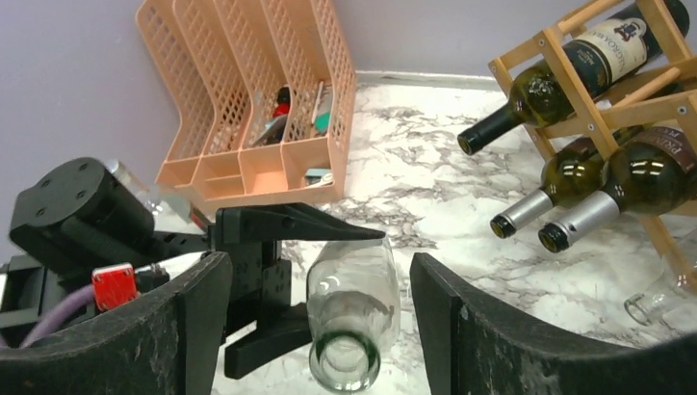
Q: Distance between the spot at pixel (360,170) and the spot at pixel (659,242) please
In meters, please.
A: approximately 0.427 meters
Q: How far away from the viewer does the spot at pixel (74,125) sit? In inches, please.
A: approximately 27.3 inches
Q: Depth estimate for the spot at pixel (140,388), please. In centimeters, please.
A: approximately 7.8 centimeters
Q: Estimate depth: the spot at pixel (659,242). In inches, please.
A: approximately 17.8 inches
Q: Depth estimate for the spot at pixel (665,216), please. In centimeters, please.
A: approximately 45.6 centimeters
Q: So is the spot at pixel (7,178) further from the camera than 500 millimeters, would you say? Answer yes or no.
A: yes
